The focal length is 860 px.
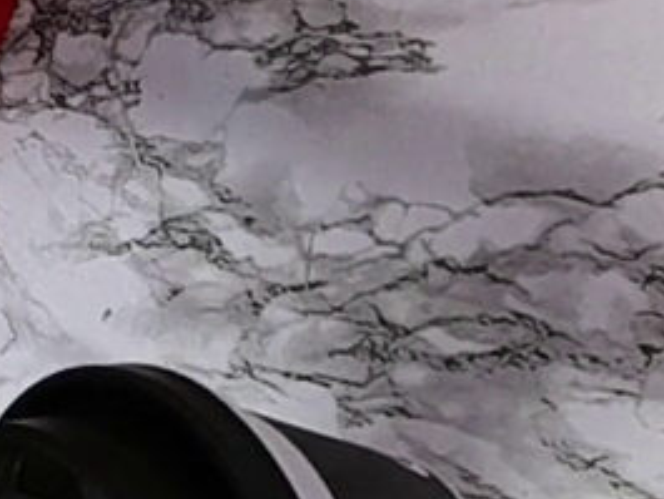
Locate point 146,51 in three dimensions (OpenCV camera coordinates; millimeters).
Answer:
(-72, -77, 325)

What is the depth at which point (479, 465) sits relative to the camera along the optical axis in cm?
22.4

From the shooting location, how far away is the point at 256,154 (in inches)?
11.26

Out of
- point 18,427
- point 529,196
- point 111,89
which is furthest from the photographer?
point 111,89

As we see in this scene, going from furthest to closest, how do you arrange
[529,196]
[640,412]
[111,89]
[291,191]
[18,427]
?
[111,89] → [291,191] → [529,196] → [640,412] → [18,427]

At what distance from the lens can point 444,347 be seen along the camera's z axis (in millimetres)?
237

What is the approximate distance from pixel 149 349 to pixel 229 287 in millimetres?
38

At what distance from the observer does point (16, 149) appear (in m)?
0.35

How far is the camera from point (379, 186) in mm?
259

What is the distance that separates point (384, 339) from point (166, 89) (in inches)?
5.26

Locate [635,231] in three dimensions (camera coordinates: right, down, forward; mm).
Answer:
(79, -5, 218)

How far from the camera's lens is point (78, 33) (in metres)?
0.35

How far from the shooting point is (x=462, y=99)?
0.827 feet

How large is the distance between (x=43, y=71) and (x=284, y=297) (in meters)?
0.17

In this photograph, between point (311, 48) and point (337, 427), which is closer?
point (337, 427)

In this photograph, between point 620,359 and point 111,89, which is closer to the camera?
point 620,359

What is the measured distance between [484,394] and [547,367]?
0.74 inches

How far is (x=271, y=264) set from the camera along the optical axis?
272 mm

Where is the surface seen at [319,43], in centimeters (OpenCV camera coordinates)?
(-0.4, -6.9, 28.4)

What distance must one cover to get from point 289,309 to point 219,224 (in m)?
0.04

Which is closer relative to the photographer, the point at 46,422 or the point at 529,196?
the point at 46,422

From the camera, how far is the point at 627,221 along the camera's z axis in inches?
8.63
